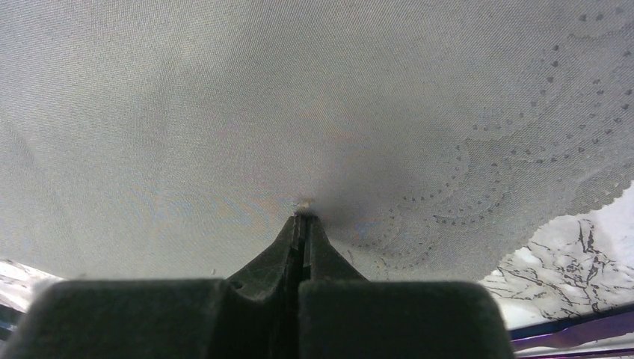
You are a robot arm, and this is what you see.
- What's the depth of the spot at column 516, row 111 in this frame?
- roughly 4.1 inches
- What's the depth of the spot at column 590, row 76 in this frame?
- roughly 3.7 inches
- What's the depth of the spot at column 540, row 91 in this frame?
- roughly 3.9 inches
